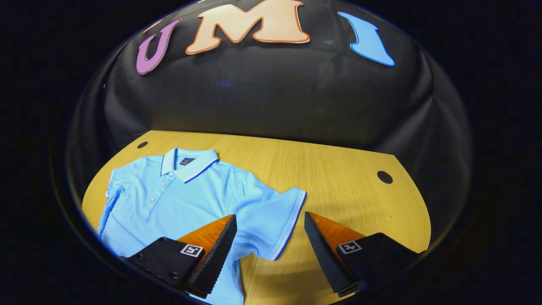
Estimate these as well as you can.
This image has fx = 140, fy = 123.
The 3D distance between point column 203, row 82 and point column 374, row 157 comes to 630 mm.
The camera sees point column 225, row 237 at a depth of 93 mm.
The estimated depth of point column 374, row 157 from the camera is 377 mm.
Straight-line distance, point column 308, row 81 to point column 310, row 206: 347 mm.
Point column 172, row 180 sits 246 mm from the camera.
